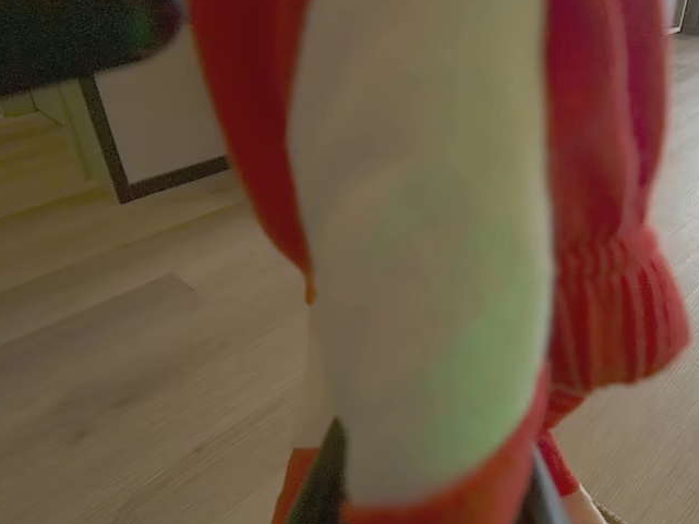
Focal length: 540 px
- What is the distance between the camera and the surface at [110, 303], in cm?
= 107.2
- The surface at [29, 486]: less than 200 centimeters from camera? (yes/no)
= Yes.
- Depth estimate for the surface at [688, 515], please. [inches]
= 23.2
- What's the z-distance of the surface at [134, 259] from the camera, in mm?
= 1204
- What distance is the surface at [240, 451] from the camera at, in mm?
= 748
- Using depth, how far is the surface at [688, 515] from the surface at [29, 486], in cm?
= 80.9
